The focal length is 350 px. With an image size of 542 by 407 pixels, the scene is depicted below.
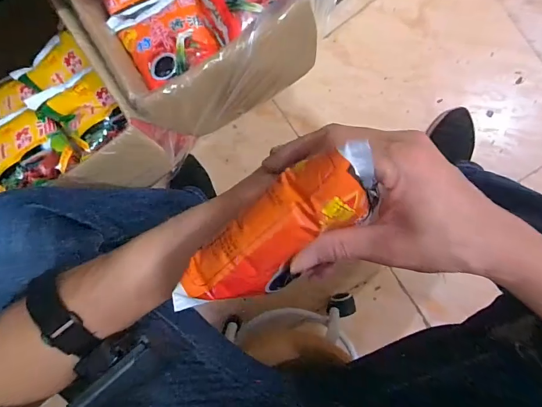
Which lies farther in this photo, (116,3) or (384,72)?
(384,72)

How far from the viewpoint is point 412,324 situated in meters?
0.803

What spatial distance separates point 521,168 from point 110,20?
0.846 m

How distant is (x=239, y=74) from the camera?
1.456 ft

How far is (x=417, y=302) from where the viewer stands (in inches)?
31.28

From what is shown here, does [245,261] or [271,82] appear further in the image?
[271,82]

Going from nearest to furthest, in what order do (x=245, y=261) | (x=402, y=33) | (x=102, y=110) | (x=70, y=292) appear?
(x=245, y=261)
(x=70, y=292)
(x=102, y=110)
(x=402, y=33)

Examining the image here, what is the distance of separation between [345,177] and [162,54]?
1.271ft

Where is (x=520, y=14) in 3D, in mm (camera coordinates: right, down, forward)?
(536, -405, 760)

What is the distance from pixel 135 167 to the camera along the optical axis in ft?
1.612

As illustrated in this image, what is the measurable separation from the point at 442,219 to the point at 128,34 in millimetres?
477

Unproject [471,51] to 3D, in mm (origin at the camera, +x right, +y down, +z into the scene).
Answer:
(437, -331, 769)

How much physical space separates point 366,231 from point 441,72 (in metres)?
0.718

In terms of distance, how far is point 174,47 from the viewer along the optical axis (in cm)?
46.6

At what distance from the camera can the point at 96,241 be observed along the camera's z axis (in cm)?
37.3

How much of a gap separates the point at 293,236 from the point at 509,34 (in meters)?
0.826

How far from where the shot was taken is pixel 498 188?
532mm

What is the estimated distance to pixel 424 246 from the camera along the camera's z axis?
0.214 m

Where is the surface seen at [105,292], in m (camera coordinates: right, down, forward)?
(-0.125, 0.067, 0.268)

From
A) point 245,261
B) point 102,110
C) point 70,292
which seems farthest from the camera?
point 102,110

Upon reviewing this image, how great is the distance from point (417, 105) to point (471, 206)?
2.113 ft

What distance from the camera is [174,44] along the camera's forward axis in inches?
18.34
